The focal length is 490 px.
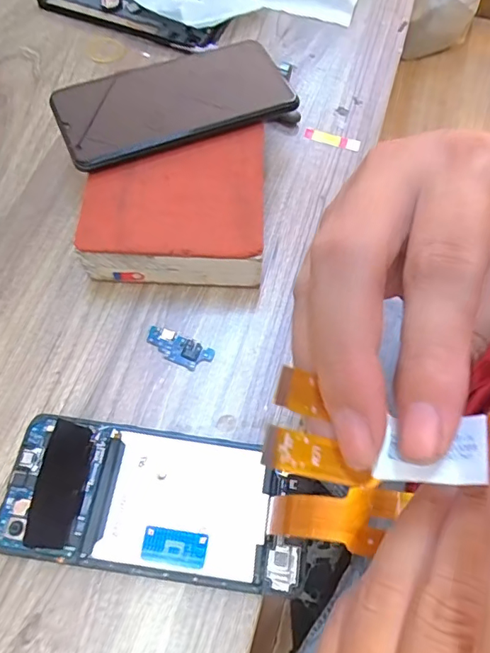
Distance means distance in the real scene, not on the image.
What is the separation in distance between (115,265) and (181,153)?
3.49 inches

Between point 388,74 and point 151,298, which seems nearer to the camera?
point 151,298

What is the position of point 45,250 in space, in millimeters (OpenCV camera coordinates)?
(-138, -53, 337)

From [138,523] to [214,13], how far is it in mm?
414

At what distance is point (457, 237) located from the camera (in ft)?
0.45

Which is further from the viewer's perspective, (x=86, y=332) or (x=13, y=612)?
(x=86, y=332)

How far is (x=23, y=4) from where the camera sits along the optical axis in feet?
1.46

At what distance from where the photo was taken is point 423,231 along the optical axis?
145 millimetres

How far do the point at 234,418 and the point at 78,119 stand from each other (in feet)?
0.73

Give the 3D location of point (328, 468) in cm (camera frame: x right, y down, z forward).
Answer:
(2.4, 4.0, 13.8)

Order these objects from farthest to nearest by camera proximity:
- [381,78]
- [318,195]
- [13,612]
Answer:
[381,78]
[318,195]
[13,612]

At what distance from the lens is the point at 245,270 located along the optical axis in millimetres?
308

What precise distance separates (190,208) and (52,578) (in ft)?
0.73

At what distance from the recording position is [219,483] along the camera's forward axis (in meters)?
0.27

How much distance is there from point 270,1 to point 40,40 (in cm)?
21.5

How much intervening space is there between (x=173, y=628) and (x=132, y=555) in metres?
0.04

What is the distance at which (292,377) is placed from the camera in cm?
14.1

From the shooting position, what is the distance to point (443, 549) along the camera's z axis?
0.13 m

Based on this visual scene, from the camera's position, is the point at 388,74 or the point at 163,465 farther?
the point at 388,74

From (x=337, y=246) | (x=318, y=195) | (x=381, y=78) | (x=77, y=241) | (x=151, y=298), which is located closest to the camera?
(x=337, y=246)

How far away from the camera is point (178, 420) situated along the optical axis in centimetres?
28.9

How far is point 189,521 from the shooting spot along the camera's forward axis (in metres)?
0.26

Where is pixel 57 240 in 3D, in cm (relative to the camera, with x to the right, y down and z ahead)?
(-13.2, -6.0, 34.1)
